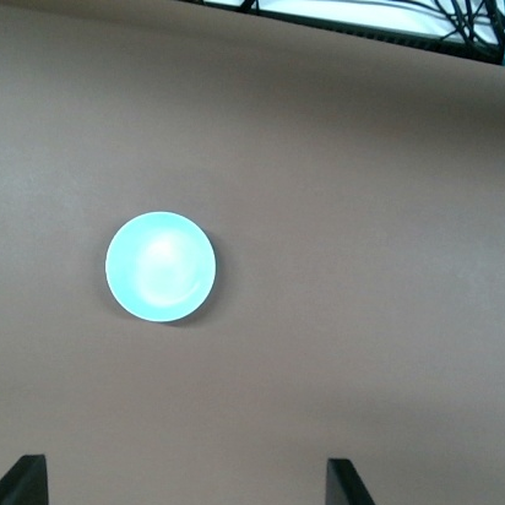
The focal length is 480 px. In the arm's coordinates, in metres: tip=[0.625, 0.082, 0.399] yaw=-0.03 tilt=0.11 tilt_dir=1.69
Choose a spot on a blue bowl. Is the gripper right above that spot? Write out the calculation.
Blue bowl: pixel (161, 262)
Going straight down, the gripper lands at: (216, 345)
Error right in the picture ≈ -0.063 m
Error up in the picture ≈ 0.097 m
Picture right, in the arm's axes = (cos(yaw), sin(yaw)) = (cos(-0.03), sin(-0.03)) = (1.000, -0.030)
Picture up, in the arm's axes = (-sin(yaw), cos(yaw)) = (0.030, 1.000)
Move = error right × picture right + error up × picture up = -0.063 × (1.000, -0.030) + 0.097 × (0.030, 1.000) = (-0.060, 0.099) m
New position = tip + move = (0.625, 0.082) + (-0.060, 0.099) = (0.565, 0.181) m
Distance to move = √((-0.060)² + 0.099²) = 0.116 m
Lined up (within 0.02 m)? 0.116 ≥ 0.02, so no
